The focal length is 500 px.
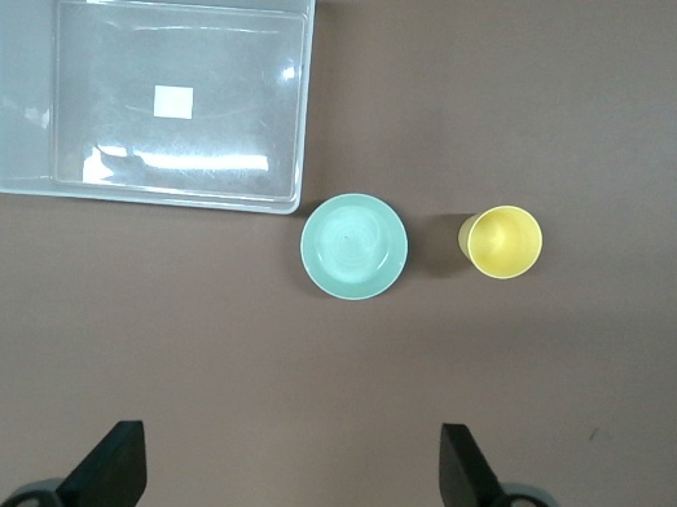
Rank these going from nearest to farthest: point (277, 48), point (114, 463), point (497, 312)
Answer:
point (114, 463), point (277, 48), point (497, 312)

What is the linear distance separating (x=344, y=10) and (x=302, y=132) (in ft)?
0.59

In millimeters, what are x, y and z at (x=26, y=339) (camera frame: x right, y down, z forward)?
(-394, 109, 615)

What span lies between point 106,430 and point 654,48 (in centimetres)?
81.0

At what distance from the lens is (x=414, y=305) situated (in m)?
0.62

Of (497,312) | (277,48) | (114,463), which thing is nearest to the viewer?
(114,463)

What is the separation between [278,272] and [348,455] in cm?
25.3

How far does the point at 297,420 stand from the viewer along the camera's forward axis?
0.63 m

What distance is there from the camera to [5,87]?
52.0 cm

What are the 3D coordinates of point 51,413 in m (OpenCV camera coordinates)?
(-0.370, 0.206, 0.625)

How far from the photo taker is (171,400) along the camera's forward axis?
626 millimetres

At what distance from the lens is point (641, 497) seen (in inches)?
25.48

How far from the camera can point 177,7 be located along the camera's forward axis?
1.890 ft

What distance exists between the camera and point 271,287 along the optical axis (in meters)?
0.61

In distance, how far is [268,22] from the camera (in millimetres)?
579

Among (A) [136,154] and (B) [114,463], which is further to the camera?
(A) [136,154]

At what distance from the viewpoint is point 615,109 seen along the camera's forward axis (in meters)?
0.60

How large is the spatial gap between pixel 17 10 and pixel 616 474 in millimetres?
893

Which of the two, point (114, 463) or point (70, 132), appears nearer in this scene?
point (114, 463)

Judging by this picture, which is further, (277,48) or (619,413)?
(619,413)

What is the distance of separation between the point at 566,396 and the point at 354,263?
317mm

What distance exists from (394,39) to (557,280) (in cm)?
34.7

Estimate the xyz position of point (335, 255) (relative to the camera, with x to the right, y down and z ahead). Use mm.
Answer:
(-4, 3, 610)
